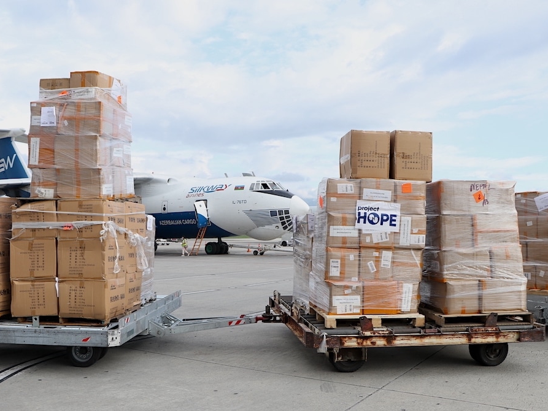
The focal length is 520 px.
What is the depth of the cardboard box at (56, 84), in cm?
589.5
